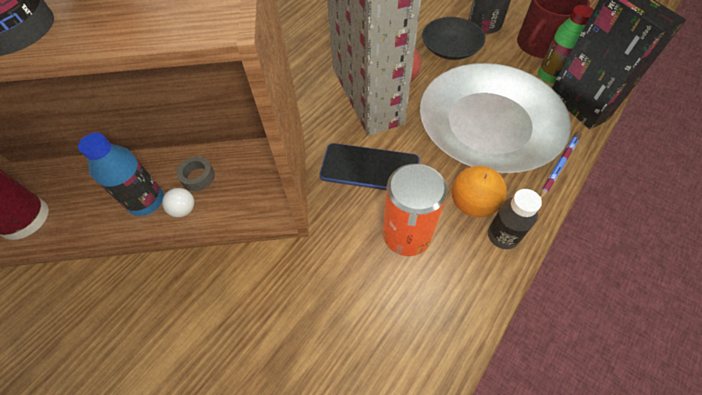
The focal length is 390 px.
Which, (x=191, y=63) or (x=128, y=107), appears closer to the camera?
(x=191, y=63)

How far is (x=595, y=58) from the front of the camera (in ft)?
1.82

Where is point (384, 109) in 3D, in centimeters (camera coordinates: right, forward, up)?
(5.0, 58.4, 13.2)

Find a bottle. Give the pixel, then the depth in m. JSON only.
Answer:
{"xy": [121, 175], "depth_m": 0.473}

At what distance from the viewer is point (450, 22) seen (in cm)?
73.4

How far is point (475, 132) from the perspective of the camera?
615 mm

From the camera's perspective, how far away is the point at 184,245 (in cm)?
52.2

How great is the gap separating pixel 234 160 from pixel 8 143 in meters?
0.32

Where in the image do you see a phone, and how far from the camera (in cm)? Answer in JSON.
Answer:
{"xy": [362, 165], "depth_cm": 58.3}

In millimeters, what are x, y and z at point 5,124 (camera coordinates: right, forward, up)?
(-476, 537, 101)

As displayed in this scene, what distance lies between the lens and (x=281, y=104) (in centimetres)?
38.5

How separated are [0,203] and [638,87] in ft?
7.96

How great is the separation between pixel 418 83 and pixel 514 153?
0.21 meters

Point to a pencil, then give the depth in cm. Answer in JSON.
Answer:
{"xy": [560, 164], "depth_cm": 57.2}

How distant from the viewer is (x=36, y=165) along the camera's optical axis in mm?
597

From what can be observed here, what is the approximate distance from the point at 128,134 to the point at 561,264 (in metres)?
1.48

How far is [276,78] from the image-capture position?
370 mm

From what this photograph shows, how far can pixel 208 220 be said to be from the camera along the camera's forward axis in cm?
53.8

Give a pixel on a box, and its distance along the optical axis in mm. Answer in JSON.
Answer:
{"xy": [613, 56], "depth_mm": 531}

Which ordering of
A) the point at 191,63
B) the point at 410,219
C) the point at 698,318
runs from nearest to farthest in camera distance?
the point at 191,63
the point at 410,219
the point at 698,318

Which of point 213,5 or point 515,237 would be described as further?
point 515,237
